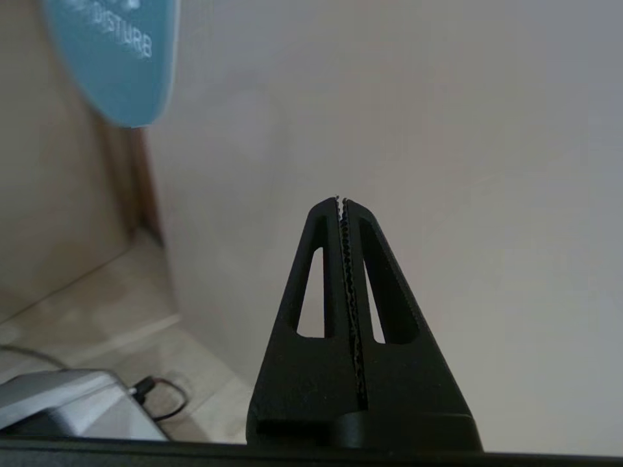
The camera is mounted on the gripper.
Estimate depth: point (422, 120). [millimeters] 297 mm
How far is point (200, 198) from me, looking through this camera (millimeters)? 563 mm
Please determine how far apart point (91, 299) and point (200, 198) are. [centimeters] 56.3 cm
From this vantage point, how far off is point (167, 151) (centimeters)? 54.8 cm
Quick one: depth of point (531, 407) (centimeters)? 40.2 cm
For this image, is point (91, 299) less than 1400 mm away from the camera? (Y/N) Y
